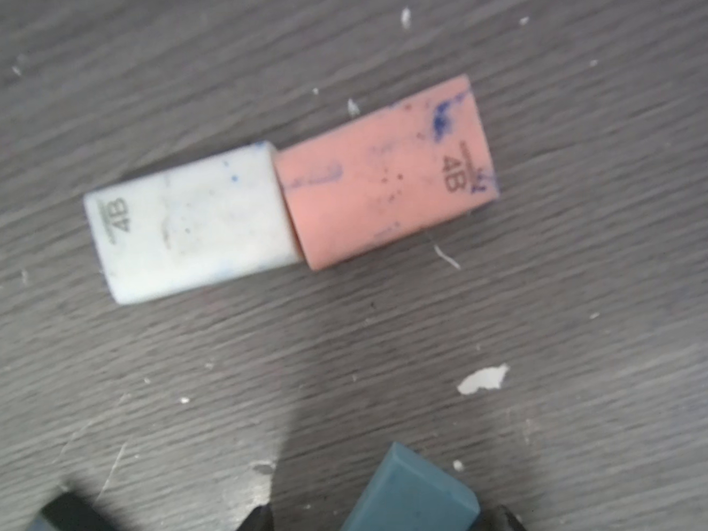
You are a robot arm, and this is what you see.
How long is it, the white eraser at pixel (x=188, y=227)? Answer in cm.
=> 4.2
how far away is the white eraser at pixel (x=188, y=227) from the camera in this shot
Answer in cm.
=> 7.9
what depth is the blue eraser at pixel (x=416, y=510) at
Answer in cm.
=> 8.4
